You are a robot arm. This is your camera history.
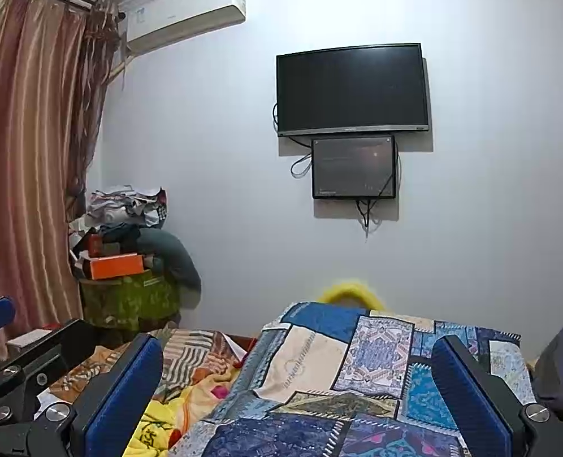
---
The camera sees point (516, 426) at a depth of 0.07 m.
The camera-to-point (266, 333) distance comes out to 0.95 m.
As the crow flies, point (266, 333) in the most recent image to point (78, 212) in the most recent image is 1.74 m.
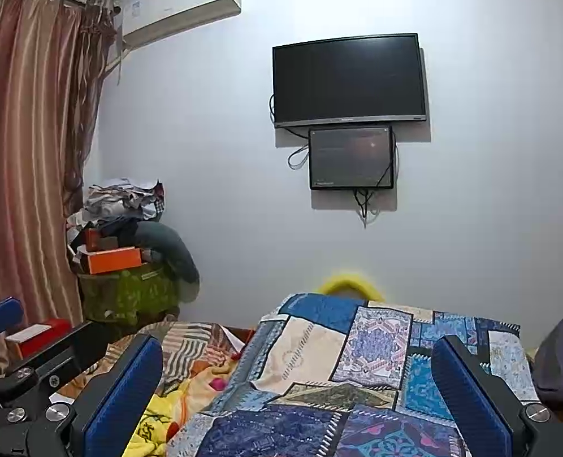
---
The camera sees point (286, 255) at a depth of 1.80 m.
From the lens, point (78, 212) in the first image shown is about 2.03 m away.
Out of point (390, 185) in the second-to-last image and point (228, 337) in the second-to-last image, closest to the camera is point (228, 337) in the second-to-last image.
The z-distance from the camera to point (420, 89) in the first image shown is 1.43 m.
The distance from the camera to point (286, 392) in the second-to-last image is 0.74 m.
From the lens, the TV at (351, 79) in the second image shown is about 1.52 m away.
